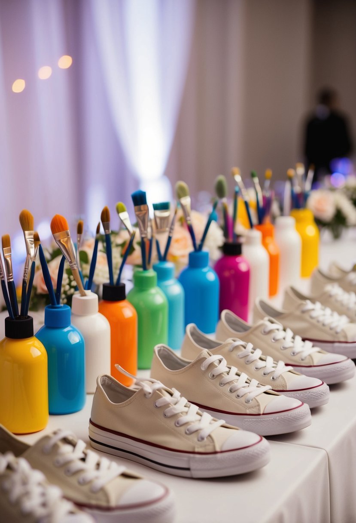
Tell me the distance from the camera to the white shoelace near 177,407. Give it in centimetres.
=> Looks like 123 centimetres.
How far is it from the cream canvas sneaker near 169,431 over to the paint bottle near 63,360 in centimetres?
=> Estimated: 23 centimetres.
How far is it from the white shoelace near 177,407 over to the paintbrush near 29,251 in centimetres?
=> Straight line: 31 centimetres.
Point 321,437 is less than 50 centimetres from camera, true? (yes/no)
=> No
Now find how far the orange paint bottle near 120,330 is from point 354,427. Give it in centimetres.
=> About 40 centimetres, straight-line.
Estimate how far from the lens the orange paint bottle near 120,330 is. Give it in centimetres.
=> Its depth is about 149 centimetres.
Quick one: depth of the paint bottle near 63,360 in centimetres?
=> I'd say 136 centimetres.
